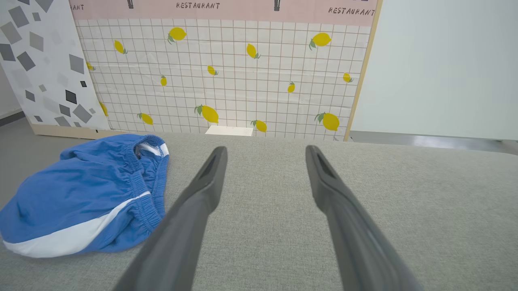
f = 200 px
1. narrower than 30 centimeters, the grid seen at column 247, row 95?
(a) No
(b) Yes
(a)
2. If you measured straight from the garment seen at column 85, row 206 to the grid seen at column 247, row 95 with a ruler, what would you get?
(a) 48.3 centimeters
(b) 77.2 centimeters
(b)
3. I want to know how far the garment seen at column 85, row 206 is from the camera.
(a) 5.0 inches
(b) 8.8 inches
(b)
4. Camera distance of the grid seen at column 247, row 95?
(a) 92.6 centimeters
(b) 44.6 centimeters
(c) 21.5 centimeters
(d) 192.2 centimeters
(a)
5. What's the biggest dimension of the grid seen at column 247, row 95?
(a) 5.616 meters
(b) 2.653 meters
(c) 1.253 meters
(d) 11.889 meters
(c)
